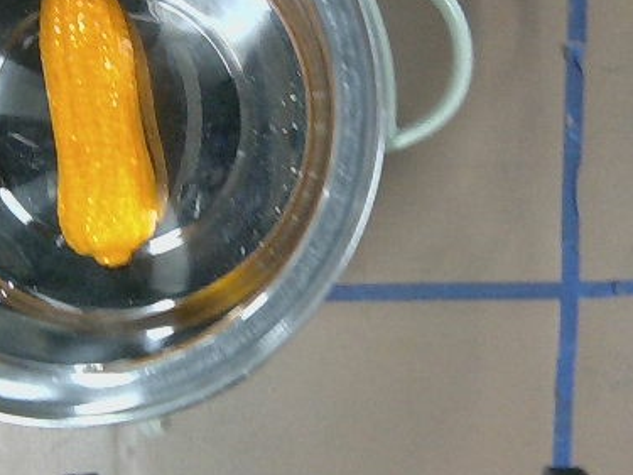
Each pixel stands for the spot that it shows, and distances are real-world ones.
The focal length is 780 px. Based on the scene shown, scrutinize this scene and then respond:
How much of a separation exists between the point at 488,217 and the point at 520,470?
5.65 inches

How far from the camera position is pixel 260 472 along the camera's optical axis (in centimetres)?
44.3

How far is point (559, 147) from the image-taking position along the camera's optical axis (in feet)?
1.39

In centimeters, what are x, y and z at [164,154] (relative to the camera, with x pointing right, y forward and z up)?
(-7.6, 38.7, 4.2)

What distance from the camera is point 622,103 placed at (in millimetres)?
422

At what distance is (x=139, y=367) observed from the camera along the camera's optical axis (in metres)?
0.31

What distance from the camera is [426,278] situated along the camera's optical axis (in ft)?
1.42

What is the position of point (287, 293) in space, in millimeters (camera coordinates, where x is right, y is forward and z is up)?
(-11, 297, -21)

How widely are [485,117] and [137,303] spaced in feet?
0.68

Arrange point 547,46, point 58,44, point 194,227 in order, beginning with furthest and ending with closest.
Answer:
1. point 547,46
2. point 194,227
3. point 58,44

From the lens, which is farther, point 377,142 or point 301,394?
point 301,394

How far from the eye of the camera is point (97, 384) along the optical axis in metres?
0.30

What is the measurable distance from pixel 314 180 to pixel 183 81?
11.6 cm

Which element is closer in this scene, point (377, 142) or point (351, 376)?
point (377, 142)

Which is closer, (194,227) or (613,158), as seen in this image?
(194,227)

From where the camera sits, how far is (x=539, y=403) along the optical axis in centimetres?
44.4

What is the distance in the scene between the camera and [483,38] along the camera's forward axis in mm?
415

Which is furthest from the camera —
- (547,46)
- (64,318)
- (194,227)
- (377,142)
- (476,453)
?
(476,453)

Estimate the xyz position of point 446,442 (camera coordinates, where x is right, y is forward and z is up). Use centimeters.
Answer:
(7.2, 44.5, -11.3)

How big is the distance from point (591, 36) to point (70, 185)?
0.28 m

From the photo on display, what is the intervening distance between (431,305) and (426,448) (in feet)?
0.27

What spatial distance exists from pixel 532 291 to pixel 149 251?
208 millimetres

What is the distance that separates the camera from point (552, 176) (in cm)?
42.6
